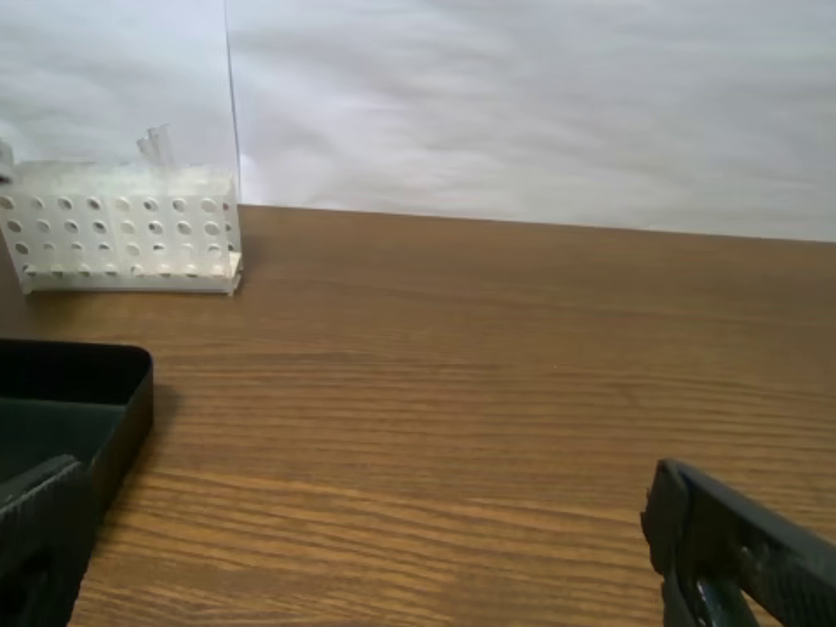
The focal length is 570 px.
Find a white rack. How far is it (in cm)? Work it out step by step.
Pixel: (114, 227)
Edges: (0, 226), (239, 228)
Apparent size = √((239 - 0)² + (228 - 226)²) = 239 px
Physical size ≈ 19.2 cm
Distance from the camera = focal length · physical size / apparent size = 570 · 19.2 / 239 = 45.8 cm
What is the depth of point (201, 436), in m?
0.343
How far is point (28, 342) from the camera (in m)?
0.343
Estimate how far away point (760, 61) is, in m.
0.511
